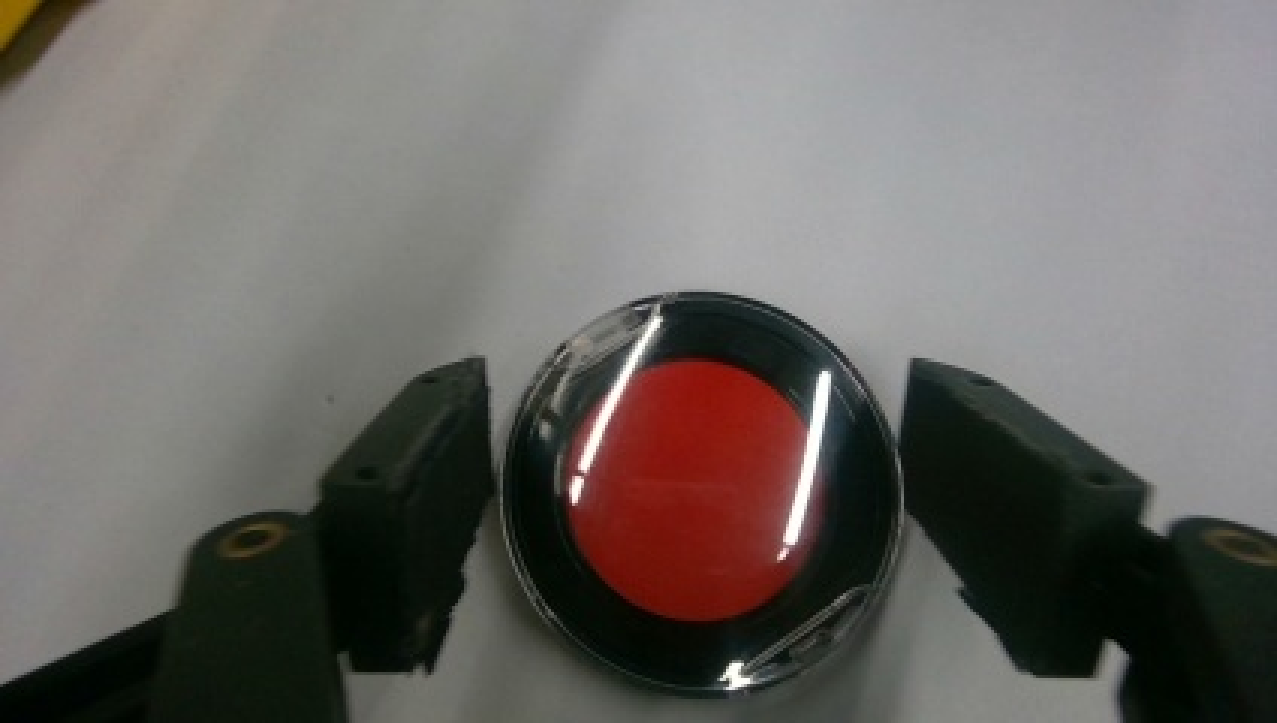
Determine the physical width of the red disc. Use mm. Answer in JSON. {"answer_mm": 40}
